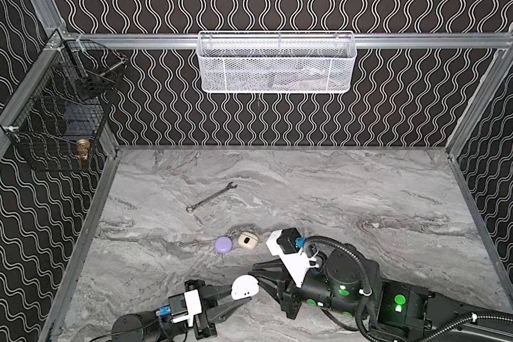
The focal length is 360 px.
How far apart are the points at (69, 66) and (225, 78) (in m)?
0.43
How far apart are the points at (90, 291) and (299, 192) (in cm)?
64.1
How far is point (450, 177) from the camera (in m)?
1.15
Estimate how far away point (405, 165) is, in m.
1.19
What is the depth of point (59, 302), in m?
0.95
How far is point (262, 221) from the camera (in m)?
1.05
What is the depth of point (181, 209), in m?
1.07
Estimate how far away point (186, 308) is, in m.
0.54
